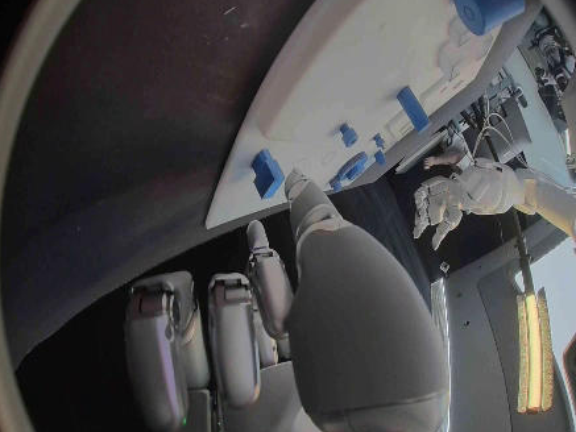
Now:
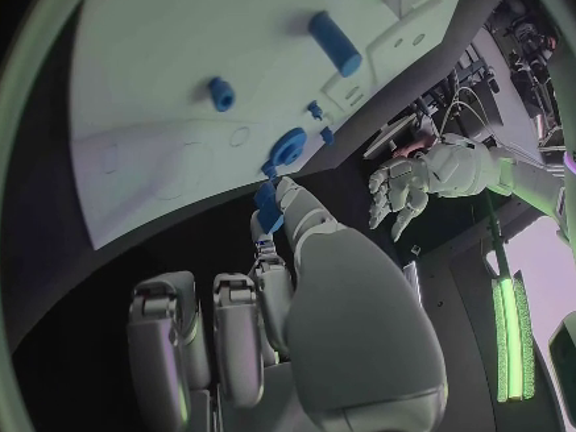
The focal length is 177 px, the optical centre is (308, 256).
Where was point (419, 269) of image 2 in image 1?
[447, 287]
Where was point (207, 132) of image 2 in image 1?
[315, 152]
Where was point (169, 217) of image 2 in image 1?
[259, 212]
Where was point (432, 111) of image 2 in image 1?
[463, 128]
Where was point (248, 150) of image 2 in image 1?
[328, 167]
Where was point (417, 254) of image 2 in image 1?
[445, 272]
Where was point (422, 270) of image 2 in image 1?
[450, 288]
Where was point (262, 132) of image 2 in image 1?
[342, 155]
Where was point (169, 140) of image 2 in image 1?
[294, 154]
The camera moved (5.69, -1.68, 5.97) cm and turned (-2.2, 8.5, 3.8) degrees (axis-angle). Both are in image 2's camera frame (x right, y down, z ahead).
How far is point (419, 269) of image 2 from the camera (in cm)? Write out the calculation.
Match in image 1: (447, 287)
Lens distortion: too large to triangulate
Depth by eye ≈ 236.9 cm
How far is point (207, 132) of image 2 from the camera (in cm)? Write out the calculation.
Match in image 1: (315, 152)
Lens distortion: too large to triangulate
Depth by eye ≈ 11.7 cm
